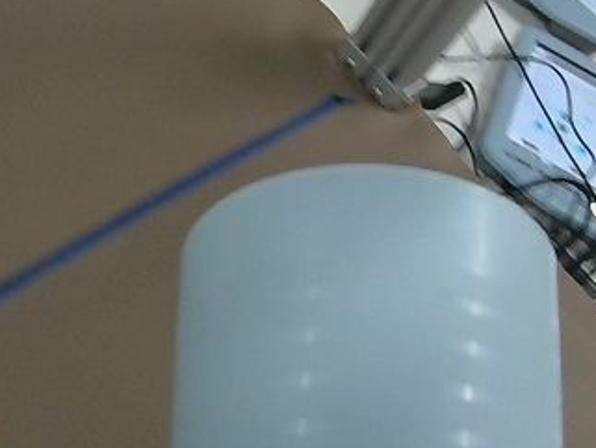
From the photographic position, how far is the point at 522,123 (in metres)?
0.83

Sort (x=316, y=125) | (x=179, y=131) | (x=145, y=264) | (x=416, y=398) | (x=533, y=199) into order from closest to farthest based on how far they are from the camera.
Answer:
(x=416, y=398) < (x=145, y=264) < (x=179, y=131) < (x=316, y=125) < (x=533, y=199)

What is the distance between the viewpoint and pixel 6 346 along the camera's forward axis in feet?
1.53

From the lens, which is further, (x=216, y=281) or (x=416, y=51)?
(x=416, y=51)

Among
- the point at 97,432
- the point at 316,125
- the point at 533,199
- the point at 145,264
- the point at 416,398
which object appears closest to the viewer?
the point at 416,398

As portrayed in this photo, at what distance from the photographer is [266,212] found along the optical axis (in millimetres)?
151

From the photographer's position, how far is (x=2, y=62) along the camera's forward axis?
552mm

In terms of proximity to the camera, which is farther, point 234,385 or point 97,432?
point 97,432

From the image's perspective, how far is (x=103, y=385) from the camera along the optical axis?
1.561 ft

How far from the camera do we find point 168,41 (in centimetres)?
61.4

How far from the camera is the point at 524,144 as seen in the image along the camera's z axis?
2.670ft

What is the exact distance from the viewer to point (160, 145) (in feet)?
1.86

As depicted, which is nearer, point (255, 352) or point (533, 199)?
point (255, 352)

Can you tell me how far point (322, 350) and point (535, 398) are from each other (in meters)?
0.04

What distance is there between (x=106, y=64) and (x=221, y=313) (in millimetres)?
470

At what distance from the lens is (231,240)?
6.00 inches

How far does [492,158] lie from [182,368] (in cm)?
67.4

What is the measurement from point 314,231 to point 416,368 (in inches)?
1.11

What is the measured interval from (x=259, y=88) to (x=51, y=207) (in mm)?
185

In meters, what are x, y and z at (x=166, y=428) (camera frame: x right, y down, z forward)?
(-0.072, 0.112, 0.478)

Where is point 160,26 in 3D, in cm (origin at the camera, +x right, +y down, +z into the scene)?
(-10.1, -14.4, 61.8)

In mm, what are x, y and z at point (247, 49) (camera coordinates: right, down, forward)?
(-38, -132, 640)

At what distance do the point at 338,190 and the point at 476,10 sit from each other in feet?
1.51
